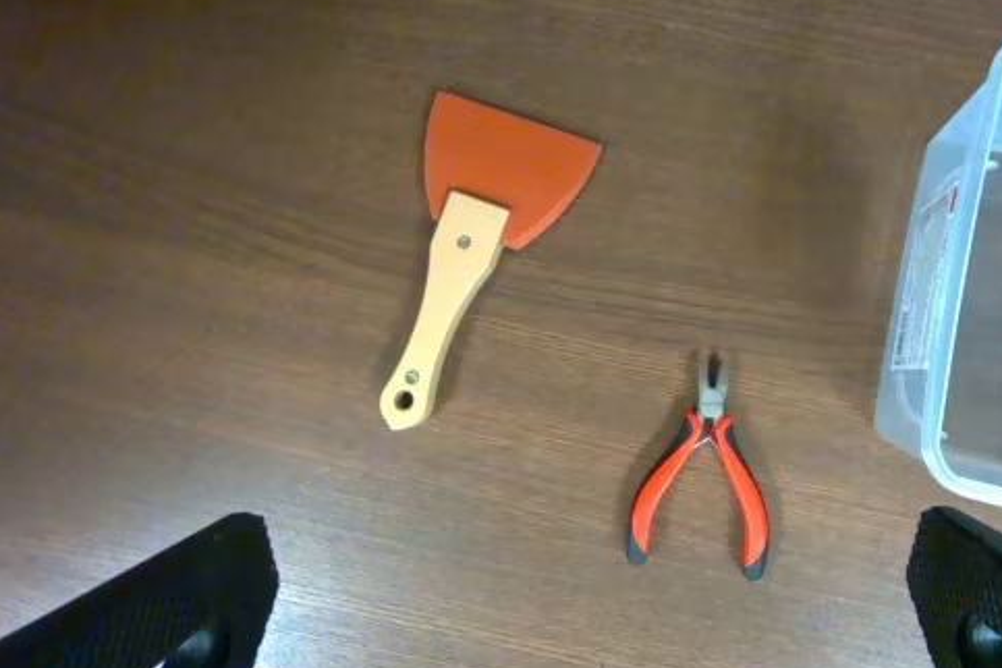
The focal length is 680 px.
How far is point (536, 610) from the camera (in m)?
0.35
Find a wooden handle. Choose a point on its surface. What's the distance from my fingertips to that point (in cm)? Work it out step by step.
Where the fingertips would meet: at (590, 546), depth ≈ 9.5 cm
Wooden handle: at (467, 235), depth ≈ 35.8 cm
Forward = object depth - fingertip depth = 35.8 - 9.5 = 26.3 cm
Right of the fingertips ≈ -6.8 cm
Down from the fingertips ≈ -7.2 cm
Distance = sqrt(forward^2 + right^2 + down^2) = sqrt(26.3^2 + (-6.8)^2 + (-7.2)^2) = 28.1 cm
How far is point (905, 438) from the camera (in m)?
0.31
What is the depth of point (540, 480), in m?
0.36
